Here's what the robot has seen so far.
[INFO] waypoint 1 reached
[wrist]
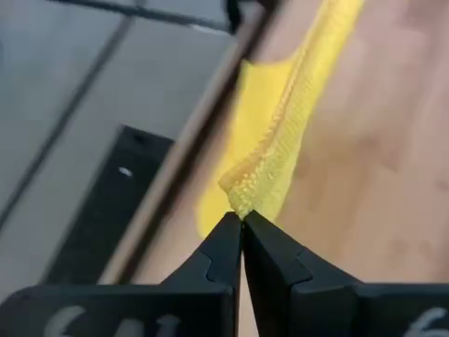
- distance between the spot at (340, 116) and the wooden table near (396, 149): 8.2 cm
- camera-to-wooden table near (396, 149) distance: 38.6 cm
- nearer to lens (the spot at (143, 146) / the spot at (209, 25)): the spot at (143, 146)
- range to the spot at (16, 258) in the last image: 152.6 cm
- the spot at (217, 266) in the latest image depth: 6.5 cm
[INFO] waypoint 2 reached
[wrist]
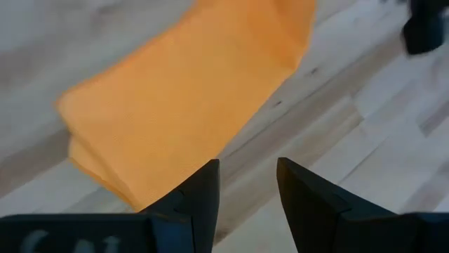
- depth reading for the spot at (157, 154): 26.1 cm
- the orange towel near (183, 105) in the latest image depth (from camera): 27.4 cm
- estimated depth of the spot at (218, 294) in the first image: 3.4 cm
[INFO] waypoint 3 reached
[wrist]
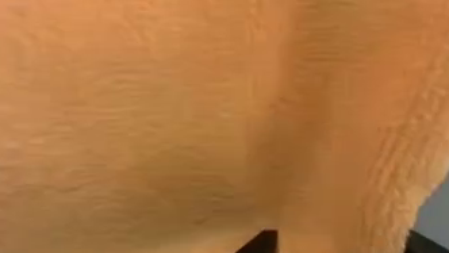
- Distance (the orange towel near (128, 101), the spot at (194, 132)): 2.0 cm
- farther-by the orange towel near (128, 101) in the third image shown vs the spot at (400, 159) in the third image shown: 3.6 cm
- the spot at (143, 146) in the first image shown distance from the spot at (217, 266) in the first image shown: 80.0 cm
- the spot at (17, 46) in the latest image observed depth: 11.7 cm
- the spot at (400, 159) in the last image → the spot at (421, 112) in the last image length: 1.0 cm
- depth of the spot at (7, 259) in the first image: 153.9 cm
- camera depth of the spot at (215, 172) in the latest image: 13.5 cm
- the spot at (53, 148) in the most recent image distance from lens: 12.6 cm
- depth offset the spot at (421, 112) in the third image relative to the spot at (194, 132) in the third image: -4.3 cm
